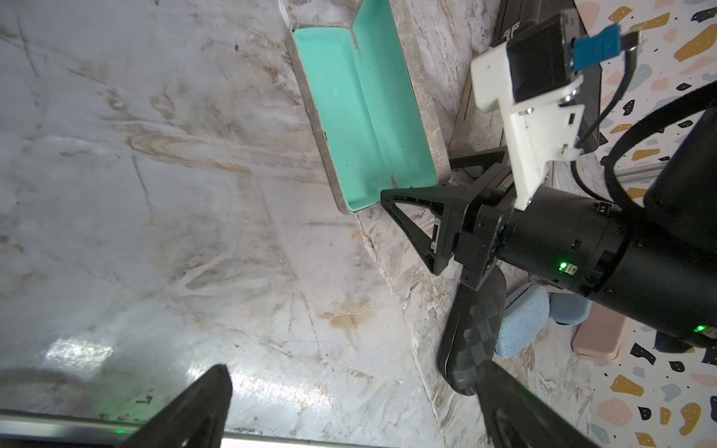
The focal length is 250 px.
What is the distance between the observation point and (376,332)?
26.1cm

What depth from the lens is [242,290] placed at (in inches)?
7.67

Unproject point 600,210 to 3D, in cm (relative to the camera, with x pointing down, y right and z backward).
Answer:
(-1.3, 14.8, -15.1)

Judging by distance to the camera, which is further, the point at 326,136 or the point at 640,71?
the point at 640,71

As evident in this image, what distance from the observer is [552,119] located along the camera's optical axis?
0.466 feet

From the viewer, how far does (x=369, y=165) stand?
0.265 meters

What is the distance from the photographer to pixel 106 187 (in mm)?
156

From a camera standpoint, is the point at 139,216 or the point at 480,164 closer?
the point at 139,216

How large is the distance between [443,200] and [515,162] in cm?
4.4

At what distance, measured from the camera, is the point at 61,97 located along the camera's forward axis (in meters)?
0.147

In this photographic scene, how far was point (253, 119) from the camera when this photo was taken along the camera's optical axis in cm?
20.5

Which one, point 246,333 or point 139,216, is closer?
point 139,216

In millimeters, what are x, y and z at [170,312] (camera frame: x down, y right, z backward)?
(51, -124, -170)

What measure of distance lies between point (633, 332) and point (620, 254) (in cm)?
76.9

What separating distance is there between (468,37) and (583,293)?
384 millimetres

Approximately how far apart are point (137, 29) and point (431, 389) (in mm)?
406

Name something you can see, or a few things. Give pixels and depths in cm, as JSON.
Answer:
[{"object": "case", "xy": [365, 116], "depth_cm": 26.2}]

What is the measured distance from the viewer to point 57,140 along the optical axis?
0.478 feet
